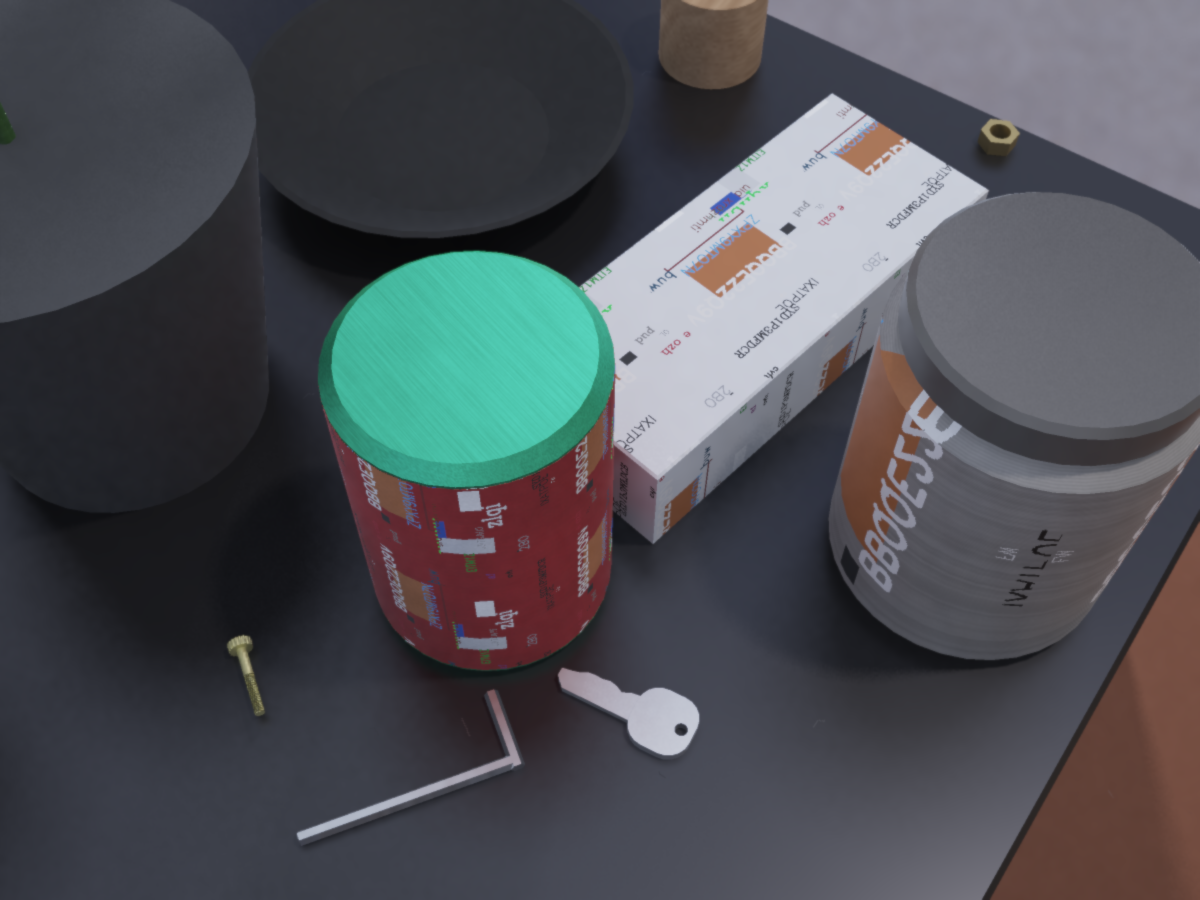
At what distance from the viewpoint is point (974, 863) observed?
37.5cm

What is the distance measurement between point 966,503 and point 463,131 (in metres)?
0.275

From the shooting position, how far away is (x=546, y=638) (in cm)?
39.5

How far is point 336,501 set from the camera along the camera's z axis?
44.0cm

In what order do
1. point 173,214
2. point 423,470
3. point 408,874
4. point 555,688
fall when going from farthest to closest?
point 555,688
point 408,874
point 173,214
point 423,470

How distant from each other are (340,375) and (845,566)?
169 millimetres

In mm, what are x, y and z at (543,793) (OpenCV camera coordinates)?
(-16, 98, 386)

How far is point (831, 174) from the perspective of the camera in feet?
1.538

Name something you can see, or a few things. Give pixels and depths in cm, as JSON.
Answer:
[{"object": "nut", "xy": [1000, 132], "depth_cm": 53.3}, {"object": "key", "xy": [639, 712], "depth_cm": 39.6}]

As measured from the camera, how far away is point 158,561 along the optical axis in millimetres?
428

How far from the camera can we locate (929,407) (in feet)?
1.101

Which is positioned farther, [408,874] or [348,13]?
[348,13]

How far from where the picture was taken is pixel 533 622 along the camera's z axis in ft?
1.256

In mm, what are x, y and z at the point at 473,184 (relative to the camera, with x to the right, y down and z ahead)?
(-48, -101, 514)

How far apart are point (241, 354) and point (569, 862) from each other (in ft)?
0.586

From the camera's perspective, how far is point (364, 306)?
34.3 centimetres

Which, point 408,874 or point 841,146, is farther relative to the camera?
point 841,146

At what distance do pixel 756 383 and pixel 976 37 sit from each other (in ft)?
1.929
